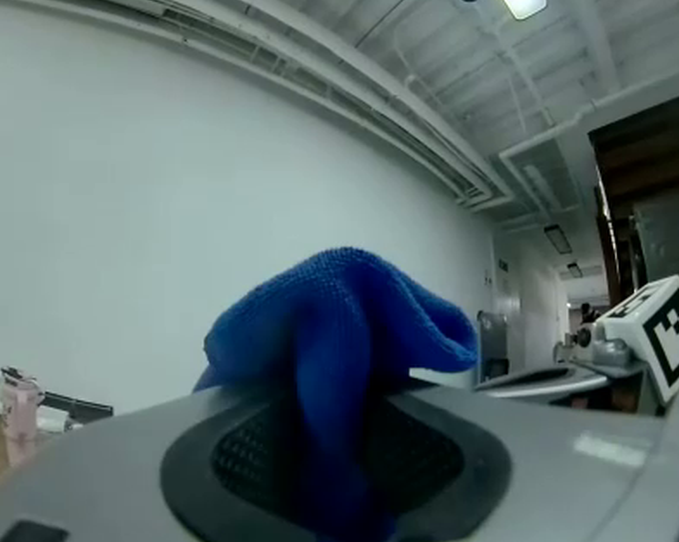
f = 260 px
**Estimate the camera's range to the cloth at [346, 344]. Give it in metres. Return JSON.**
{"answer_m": 0.08}

**Checking: how far is the surface at [213, 209] from my camera right now? Give it in metres. Return JSON.**
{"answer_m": 1.12}

**Compared with the surface at [367, 52], is the surface at [232, 233] closer to the camera? Return JSON.**
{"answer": true}

**Depth to the surface at [472, 282], please. Give it in metres. Return JSON.**
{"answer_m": 2.49}

**Looking at this photo, what's the depth of the surface at [393, 263]? Give it in metres. Return JSON.**
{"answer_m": 1.81}

**Which has the larger depth value, the surface at [517, 156] or the surface at [128, 163]? Return JSON.**
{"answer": "surface at [517, 156]"}

